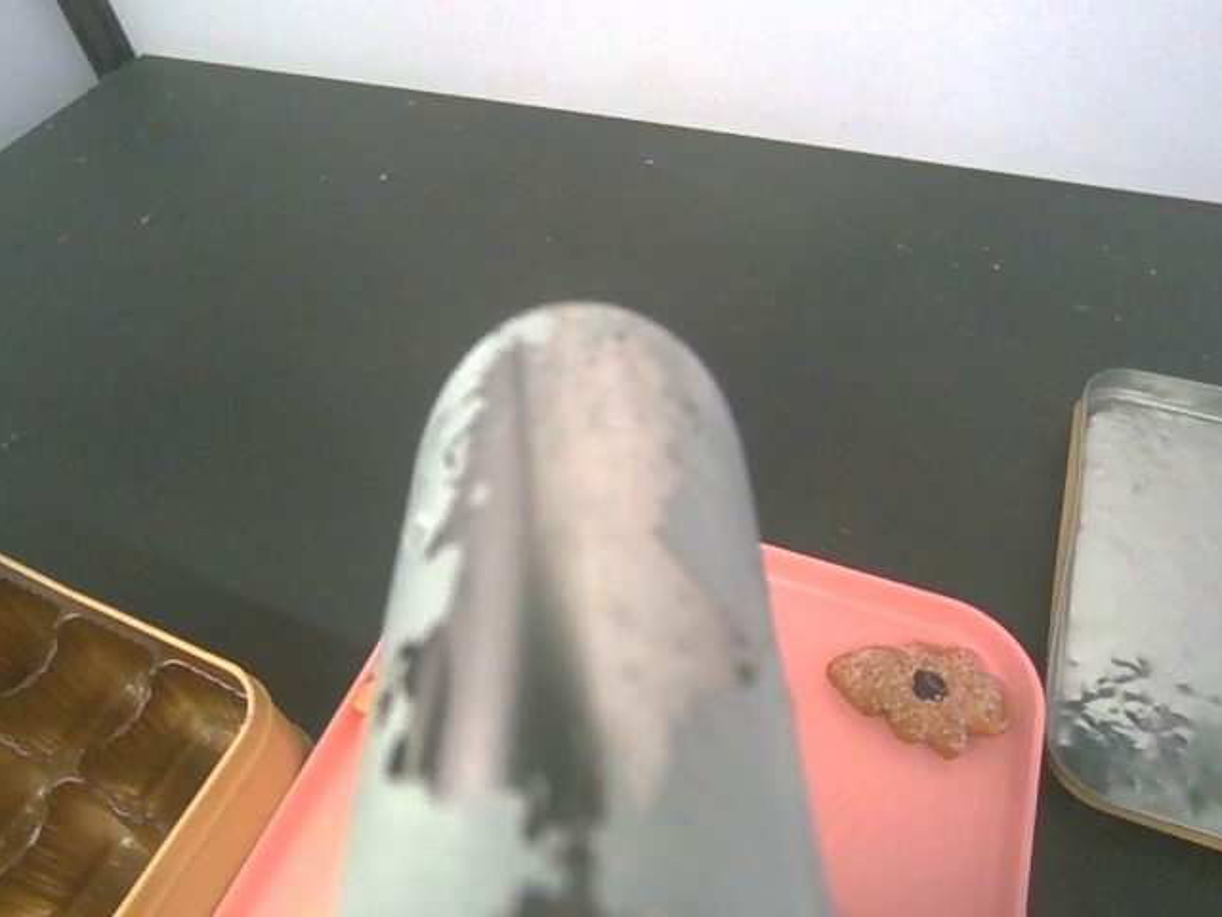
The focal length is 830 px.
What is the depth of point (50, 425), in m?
0.420
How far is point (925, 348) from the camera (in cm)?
38.7
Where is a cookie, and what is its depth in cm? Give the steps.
Pixel: (917, 682)
Opposite edges: (900, 738), (937, 645)
Size in the image = sqrt((937 - 900)^2 + (738 - 645)^2) = 100 px
Real size ≈ 3.5 cm
Distance = focal length * real size / size in the image = 830 * 3.5 / 100 = 29.1 cm
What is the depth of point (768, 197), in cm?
47.5
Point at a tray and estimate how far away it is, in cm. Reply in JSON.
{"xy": [1211, 625], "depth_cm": 28.5}
